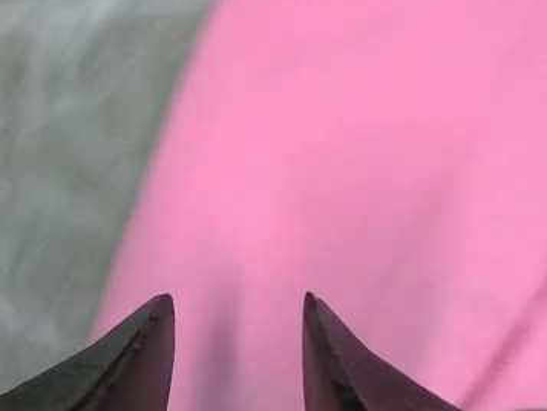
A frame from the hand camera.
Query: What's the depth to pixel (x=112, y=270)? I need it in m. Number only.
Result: 0.224
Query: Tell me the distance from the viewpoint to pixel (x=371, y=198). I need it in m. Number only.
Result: 0.223
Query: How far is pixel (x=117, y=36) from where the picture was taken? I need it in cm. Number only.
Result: 20.3
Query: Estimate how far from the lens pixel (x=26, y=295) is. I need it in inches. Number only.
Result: 8.8
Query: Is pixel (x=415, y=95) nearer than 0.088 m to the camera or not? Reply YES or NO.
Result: NO
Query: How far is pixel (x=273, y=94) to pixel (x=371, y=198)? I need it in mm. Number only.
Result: 52
